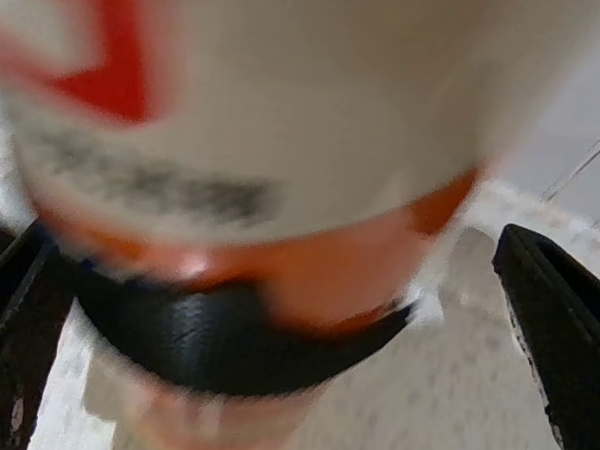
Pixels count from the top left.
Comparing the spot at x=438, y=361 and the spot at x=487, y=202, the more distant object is the spot at x=487, y=202.
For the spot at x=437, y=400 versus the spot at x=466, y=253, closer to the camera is the spot at x=437, y=400.
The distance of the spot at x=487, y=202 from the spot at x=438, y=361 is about 6.1 cm.
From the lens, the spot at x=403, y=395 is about 17.0 cm away.
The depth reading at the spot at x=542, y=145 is 19.0 cm.
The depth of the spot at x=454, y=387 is 17.3 cm.
